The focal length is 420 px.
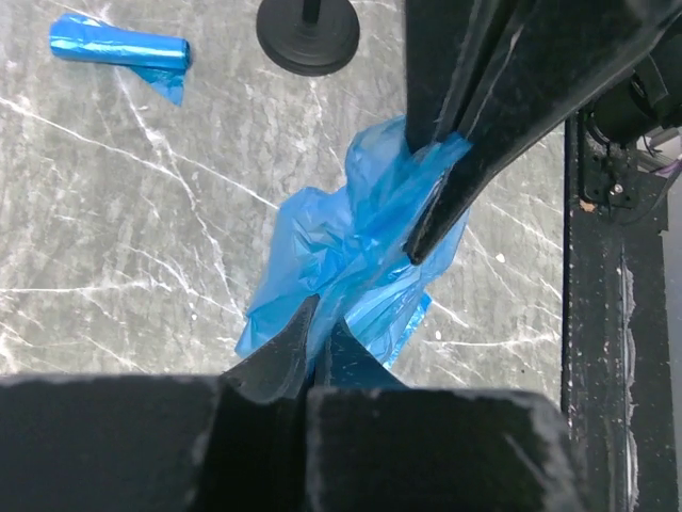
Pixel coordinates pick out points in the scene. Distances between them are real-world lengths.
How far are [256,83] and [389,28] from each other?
16.7 centimetres

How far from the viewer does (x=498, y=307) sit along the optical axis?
419 mm

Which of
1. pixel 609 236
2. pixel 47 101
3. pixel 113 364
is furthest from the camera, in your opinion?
pixel 609 236

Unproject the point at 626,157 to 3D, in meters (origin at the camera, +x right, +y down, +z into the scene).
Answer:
(0.328, -0.116, 0.472)

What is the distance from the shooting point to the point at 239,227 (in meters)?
0.391

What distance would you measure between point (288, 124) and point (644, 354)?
44.0 cm

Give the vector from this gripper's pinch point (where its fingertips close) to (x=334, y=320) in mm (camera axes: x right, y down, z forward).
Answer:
(4, 0, -30)

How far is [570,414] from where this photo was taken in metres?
0.409

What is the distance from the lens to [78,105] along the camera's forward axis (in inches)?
15.29

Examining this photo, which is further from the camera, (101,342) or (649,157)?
(649,157)

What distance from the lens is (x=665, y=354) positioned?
437 millimetres

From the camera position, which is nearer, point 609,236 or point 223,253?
point 223,253

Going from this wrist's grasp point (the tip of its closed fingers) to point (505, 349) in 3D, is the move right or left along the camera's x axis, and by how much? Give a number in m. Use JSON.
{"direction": "right", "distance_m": 0.171}

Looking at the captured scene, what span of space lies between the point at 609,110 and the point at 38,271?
58.6 centimetres

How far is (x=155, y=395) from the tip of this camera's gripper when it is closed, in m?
0.116

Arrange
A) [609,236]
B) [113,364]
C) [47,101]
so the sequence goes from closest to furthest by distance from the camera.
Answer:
[113,364], [47,101], [609,236]

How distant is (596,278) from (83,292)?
0.504 m

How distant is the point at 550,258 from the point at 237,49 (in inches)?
15.53

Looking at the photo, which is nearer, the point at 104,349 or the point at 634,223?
the point at 104,349

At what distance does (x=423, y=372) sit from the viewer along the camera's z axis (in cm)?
39.3

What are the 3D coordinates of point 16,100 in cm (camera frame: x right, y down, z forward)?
(-29.7, -14.5, 38.0)

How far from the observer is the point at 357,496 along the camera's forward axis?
0.029 metres

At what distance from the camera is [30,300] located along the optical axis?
349 mm

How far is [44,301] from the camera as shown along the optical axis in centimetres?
35.0

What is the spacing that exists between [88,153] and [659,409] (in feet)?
2.015

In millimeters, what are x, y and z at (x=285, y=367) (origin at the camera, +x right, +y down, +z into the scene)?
(-11, 22, 86)

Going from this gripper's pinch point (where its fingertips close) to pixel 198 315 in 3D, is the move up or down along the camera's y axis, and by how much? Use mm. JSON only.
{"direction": "down", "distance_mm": 32}
